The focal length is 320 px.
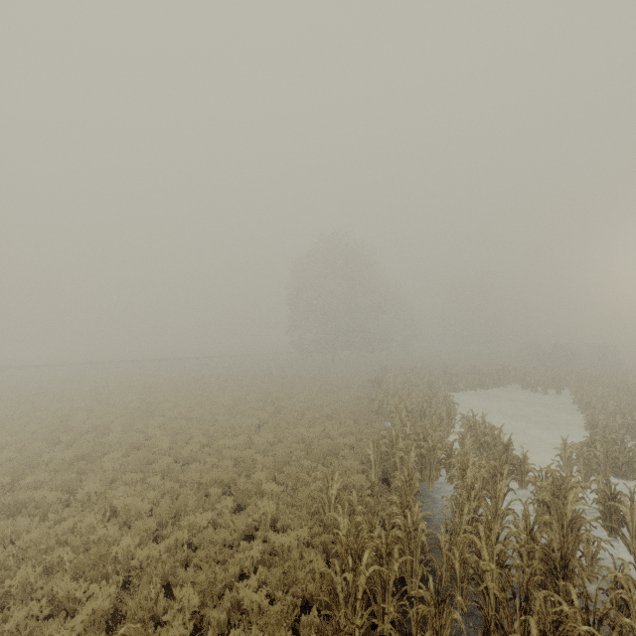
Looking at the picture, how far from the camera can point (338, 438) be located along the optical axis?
13680mm

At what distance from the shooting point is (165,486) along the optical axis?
9.86 m

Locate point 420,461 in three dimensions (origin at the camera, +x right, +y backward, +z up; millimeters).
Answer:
(3540, -10945, -4942)

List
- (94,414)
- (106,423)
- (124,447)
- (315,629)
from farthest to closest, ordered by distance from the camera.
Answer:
(94,414) → (106,423) → (124,447) → (315,629)

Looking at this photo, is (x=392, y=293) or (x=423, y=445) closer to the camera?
(x=423, y=445)

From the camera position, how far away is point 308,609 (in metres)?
5.82

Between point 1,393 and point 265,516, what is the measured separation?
25857mm

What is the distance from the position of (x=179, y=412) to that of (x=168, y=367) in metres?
22.9

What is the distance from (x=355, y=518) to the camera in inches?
266

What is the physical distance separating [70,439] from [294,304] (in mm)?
30839

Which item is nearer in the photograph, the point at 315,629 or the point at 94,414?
the point at 315,629

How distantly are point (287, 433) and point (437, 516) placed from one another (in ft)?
24.4

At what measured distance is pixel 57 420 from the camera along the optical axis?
14.9 m

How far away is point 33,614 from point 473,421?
1403 centimetres

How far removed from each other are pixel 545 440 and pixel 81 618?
19.7 metres

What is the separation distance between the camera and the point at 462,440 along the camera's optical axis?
1147 centimetres

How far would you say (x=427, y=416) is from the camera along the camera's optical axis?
49.1ft

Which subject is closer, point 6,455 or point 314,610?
point 314,610

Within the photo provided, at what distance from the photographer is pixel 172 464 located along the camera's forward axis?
11.5 m

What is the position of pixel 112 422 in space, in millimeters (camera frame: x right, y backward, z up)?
(-10718, -16609, -5476)

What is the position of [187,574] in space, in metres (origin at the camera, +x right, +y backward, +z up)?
(-2.56, -6.23, -5.03)

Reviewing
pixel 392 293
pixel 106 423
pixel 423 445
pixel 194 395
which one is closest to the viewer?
pixel 423 445
